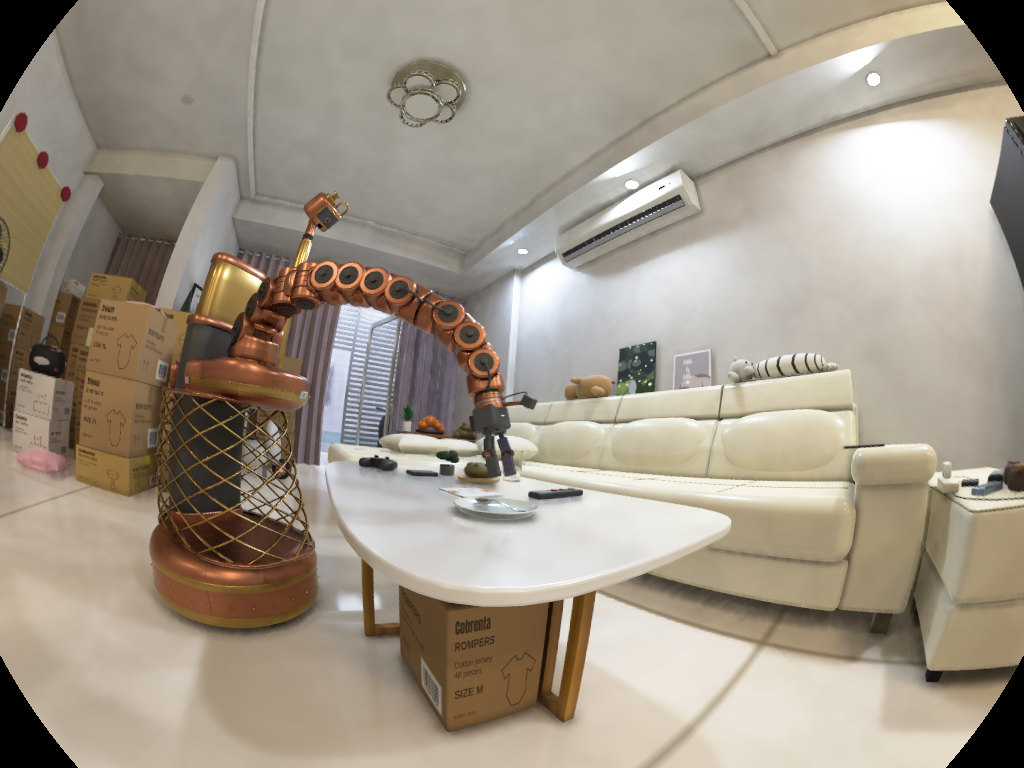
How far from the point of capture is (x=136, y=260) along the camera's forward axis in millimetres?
2495

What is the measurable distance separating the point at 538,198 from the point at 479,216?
0.758 m

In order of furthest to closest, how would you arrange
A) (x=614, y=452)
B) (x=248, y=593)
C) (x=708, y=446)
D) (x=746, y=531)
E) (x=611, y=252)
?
(x=611, y=252)
(x=614, y=452)
(x=708, y=446)
(x=746, y=531)
(x=248, y=593)

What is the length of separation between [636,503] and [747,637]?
0.594 meters

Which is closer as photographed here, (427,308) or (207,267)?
(427,308)

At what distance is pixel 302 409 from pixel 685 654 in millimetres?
4386

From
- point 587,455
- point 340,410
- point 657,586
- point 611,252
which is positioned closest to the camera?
point 657,586

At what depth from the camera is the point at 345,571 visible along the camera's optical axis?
3.619 feet

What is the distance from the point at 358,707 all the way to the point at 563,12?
3044 mm

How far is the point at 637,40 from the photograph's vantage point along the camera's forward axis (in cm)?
134.6

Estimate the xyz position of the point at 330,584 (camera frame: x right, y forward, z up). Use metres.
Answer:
(-0.631, 0.962, -0.697)

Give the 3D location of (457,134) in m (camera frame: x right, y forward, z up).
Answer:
(-0.459, 2.395, 2.099)

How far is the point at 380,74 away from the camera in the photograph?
1701 millimetres

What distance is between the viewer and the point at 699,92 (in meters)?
1.622

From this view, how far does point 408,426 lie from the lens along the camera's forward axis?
12.149ft

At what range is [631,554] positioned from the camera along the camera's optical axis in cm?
39.4

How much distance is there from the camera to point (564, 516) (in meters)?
0.638

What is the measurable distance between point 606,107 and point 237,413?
289.1cm

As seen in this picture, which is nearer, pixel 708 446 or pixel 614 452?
pixel 708 446

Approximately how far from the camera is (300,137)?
7.200 feet

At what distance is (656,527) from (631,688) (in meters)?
0.440

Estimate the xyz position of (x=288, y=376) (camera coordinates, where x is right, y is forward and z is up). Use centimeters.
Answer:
(-61.3, 82.3, 2.1)
